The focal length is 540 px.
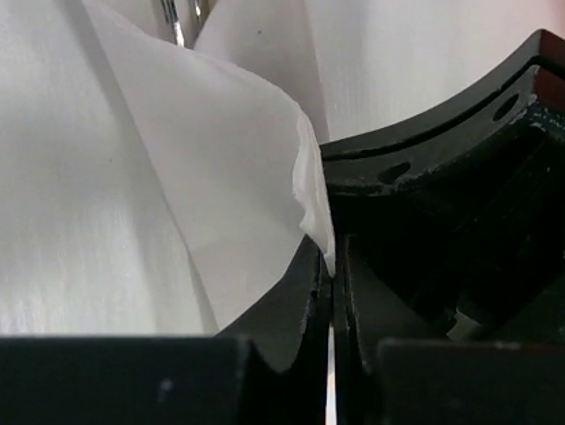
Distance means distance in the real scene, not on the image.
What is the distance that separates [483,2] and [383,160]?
0.172m

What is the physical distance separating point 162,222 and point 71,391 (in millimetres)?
161

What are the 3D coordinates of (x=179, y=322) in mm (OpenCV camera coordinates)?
(-38, 40, 205)

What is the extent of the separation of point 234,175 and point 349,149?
0.122 ft

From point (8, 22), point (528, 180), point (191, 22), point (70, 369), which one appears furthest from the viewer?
point (191, 22)

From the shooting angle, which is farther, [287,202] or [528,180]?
[287,202]

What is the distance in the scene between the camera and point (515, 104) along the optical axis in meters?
0.108

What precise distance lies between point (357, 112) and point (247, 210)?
8.2 centimetres

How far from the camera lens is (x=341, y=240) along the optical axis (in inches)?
5.31

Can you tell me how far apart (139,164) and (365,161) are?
0.079 meters

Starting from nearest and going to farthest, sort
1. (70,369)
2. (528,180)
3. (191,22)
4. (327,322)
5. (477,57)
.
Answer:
(70,369) < (327,322) < (528,180) < (191,22) < (477,57)

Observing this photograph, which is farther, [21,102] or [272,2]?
[272,2]

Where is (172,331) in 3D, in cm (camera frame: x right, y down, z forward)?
(-4.0, 4.3, 20.4)

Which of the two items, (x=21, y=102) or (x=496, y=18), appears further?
(x=496, y=18)

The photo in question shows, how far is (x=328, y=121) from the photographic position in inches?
8.76

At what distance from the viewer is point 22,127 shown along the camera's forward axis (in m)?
0.161

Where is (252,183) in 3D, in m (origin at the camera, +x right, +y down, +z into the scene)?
(-0.009, -0.009, 0.168)

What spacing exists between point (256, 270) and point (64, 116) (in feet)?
0.257

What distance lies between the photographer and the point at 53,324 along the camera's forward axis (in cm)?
18.0

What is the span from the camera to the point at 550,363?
32 millimetres

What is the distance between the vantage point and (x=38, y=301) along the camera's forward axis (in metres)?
0.176

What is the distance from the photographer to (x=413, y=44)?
0.790 ft

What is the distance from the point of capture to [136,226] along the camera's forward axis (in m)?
0.187
